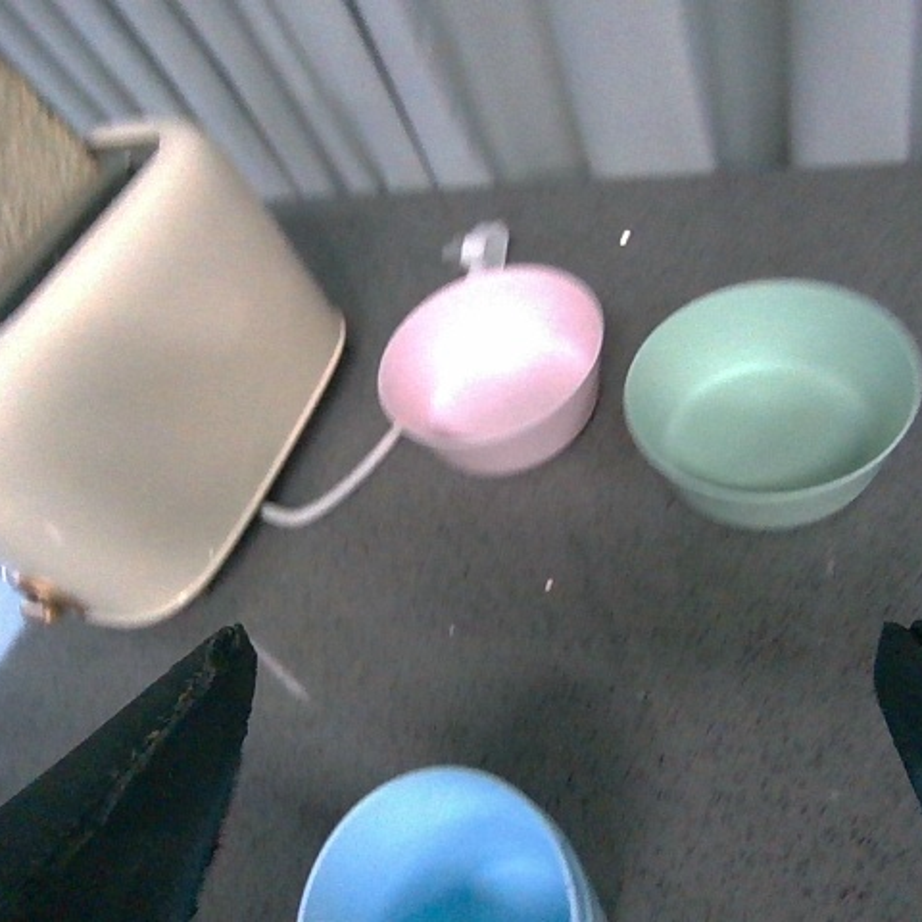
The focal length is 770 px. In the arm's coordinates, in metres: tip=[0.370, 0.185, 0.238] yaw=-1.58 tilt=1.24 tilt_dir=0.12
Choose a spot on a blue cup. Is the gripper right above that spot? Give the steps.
Blue cup: pixel (448, 844)
Spot straight below the gripper: (715, 919)
Error right in the picture: about -0.076 m
Error up in the picture: about 0.017 m
Picture right, in the arm's axes = (cos(yaw), sin(yaw)) = (cos(-1.58), sin(-1.58)) = (-0.009, -1.000)
Picture up, in the arm's axes = (-sin(yaw), cos(yaw)) = (1.000, -0.009)
Move = error right * picture right + error up * picture up = -0.076 * (-0.009, -1.000) + 0.017 * (1.000, -0.009) = (0.018, 0.076) m
Target = tip + move = (0.370, 0.185) + (0.018, 0.076) = (0.388, 0.261) m
Length of the move = sqrt(0.018^2 + 0.076^2) = 0.078 m
Lined up (within 0.02 m)? 0.078 >= 0.02, so no
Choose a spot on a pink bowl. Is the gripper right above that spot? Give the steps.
Pink bowl: pixel (490, 369)
Spot straight below the gripper: (715, 919)
Error right in the picture: about -0.071 m
Error up in the picture: about 0.270 m
Picture right, in the arm's axes = (cos(yaw), sin(yaw)) = (cos(-1.58), sin(-1.58)) = (-0.009, -1.000)
Picture up, in the arm's axes = (-sin(yaw), cos(yaw)) = (1.000, -0.009)
Move = error right * picture right + error up * picture up = -0.071 * (-0.009, -1.000) + 0.270 * (1.000, -0.009) = (0.271, 0.069) m
Target = tip + move = (0.370, 0.185) + (0.271, 0.069) = (0.641, 0.254) m
Length of the move = sqrt(0.271^2 + 0.069^2) = 0.280 m
Lined up (within 0.02 m)? 0.280 >= 0.02, so no
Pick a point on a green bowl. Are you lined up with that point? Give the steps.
Green bowl: pixel (773, 394)
Spot straight below the gripper: (715, 919)
Error right in the picture: about 0.068 m
Error up in the picture: about 0.214 m
Picture right, in the arm's axes = (cos(yaw), sin(yaw)) = (cos(-1.58), sin(-1.58)) = (-0.009, -1.000)
Picture up, in the arm's axes = (-sin(yaw), cos(yaw)) = (1.000, -0.009)
Move = error right * picture right + error up * picture up = 0.068 * (-0.009, -1.000) + 0.214 * (1.000, -0.009) = (0.213, -0.070) m
Target = tip + move = (0.370, 0.185) + (0.213, -0.070) = (0.583, 0.115) m
Length of the move = sqrt(0.213^2 + (-0.070)^2) = 0.224 m
Lined up (within 0.02 m)? 0.224 >= 0.02, so no
